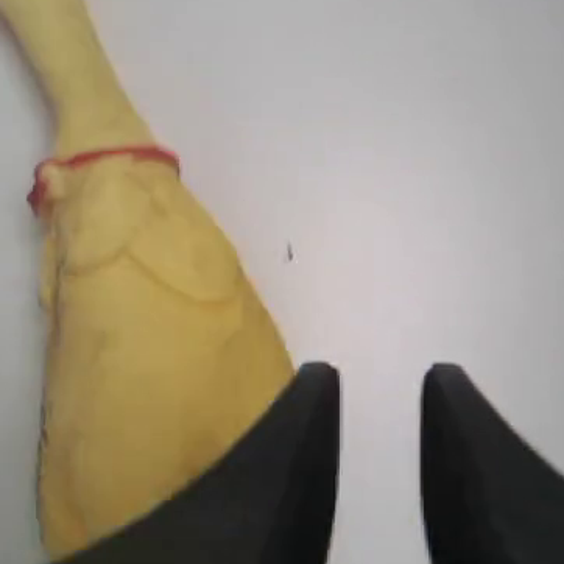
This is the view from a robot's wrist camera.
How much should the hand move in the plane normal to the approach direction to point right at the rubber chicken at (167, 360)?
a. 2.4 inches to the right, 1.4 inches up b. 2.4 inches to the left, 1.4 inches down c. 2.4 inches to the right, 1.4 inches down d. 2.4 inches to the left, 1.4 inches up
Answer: b. 2.4 inches to the left, 1.4 inches down
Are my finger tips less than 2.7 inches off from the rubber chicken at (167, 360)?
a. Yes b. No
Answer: b. No
